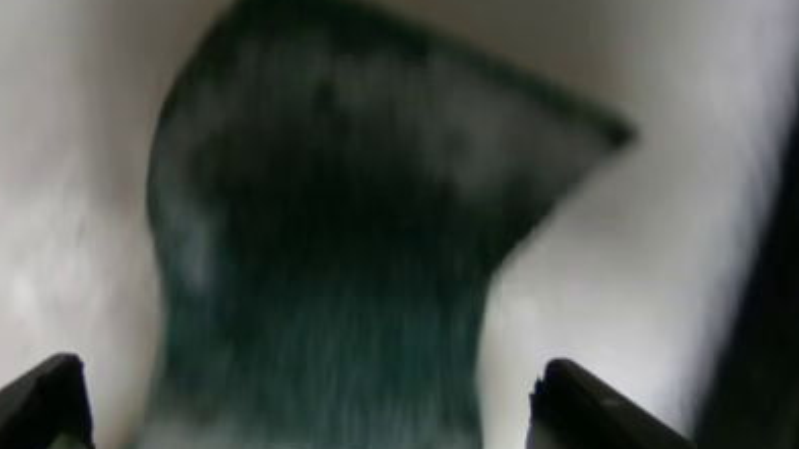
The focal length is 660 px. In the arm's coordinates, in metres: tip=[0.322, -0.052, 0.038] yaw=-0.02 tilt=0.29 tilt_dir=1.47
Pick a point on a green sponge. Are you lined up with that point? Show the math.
Green sponge: pixel (328, 261)
Where the gripper would land: (304, 338)
Offset right in the picture ≈ 0.004 m
Offset up in the picture ≈ 0.014 m
Picture right, in the arm's axes = (cos(yaw), sin(yaw)) = (cos(-0.02), sin(-0.02)) = (1.000, -0.020)
Picture up, in the arm's axes = (-sin(yaw), cos(yaw)) = (0.020, 1.000)
Move = offset right * picture right + offset up * picture up = 0.004 * (1.000, -0.020) + 0.014 * (0.020, 1.000) = (0.004, 0.014) m
Goal = tip + move = (0.322, -0.052) + (0.004, 0.014) = (0.326, -0.038) m
Distance to move = sqrt(0.004^2 + 0.014^2) = 0.015 m
Lined up (within 0.02 m)? 0.015 < 0.02, so yes
